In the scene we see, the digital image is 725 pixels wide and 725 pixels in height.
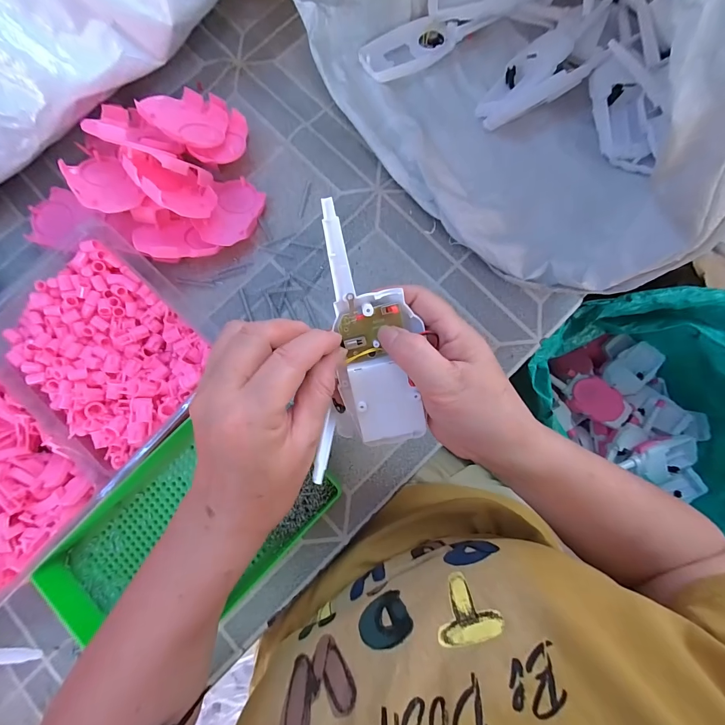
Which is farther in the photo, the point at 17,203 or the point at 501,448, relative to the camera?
the point at 17,203

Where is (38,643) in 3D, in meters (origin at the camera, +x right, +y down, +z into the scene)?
(-0.305, 0.265, 0.324)

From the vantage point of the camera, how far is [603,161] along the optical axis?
1.204ft

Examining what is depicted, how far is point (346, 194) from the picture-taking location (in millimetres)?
379

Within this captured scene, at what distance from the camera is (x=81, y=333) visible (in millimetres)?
328

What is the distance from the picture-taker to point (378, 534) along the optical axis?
34.1cm

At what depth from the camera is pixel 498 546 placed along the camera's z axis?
9.67 inches

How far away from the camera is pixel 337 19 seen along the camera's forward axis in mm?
374

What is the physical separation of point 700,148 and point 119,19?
472mm

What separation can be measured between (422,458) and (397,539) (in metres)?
0.081

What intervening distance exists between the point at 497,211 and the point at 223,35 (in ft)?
1.283

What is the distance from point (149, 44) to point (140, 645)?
19.97 inches

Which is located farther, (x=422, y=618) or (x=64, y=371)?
(x=64, y=371)

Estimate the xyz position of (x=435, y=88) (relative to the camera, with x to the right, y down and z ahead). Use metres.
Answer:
(0.083, -0.312, 0.392)

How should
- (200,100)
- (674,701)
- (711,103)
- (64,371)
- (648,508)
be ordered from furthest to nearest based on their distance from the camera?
1. (200,100)
2. (64,371)
3. (648,508)
4. (711,103)
5. (674,701)

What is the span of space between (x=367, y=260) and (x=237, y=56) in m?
0.301

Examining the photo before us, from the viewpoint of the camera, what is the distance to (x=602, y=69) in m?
0.346

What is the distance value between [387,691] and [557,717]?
78mm

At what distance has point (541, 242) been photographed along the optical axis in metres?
0.355

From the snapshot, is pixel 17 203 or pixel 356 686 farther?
pixel 17 203

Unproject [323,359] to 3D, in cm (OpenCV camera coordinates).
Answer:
(-2.3, -0.2, 20.8)

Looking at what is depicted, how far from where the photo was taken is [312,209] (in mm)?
381

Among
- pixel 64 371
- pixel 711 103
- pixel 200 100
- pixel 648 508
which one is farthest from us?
pixel 200 100
